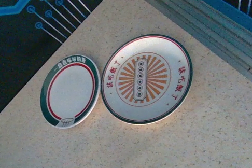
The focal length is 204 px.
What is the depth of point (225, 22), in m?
0.358
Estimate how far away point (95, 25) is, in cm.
50.9
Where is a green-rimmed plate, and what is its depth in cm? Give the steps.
Position in the image: (69, 91)
Edges: (55, 126), (84, 55)
Size in pixels = √((84 − 55)² + (126 − 55)²) = 77 px
Actual size ≈ 17.9 cm
Depth = focal length × actual size ÷ size in pixels = 204 × 17.9 ÷ 77 = 47.4 cm
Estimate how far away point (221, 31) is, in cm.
35.6
